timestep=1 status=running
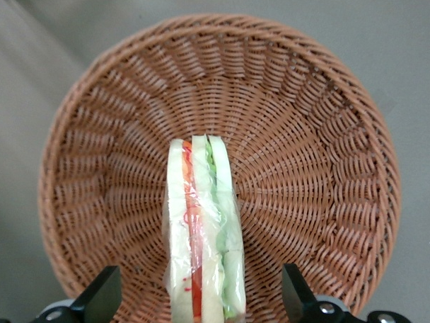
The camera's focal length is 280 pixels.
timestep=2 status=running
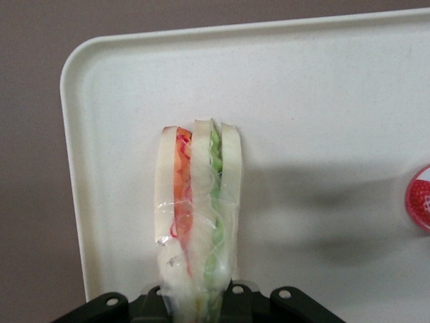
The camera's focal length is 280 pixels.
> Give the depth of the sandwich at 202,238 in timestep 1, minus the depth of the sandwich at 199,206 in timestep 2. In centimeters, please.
4.4 cm
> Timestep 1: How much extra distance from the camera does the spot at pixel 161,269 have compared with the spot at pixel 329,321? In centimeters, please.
17.6 cm
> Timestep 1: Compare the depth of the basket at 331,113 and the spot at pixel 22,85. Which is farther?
The spot at pixel 22,85
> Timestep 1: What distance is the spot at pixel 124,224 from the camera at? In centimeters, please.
27.5 cm
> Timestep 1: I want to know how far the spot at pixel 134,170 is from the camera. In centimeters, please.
27.1 cm
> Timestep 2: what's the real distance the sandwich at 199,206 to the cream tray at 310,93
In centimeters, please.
10.4 cm
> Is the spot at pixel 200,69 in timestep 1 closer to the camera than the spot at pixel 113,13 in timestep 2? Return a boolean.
False
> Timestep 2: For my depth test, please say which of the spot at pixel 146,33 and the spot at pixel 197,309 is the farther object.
The spot at pixel 146,33
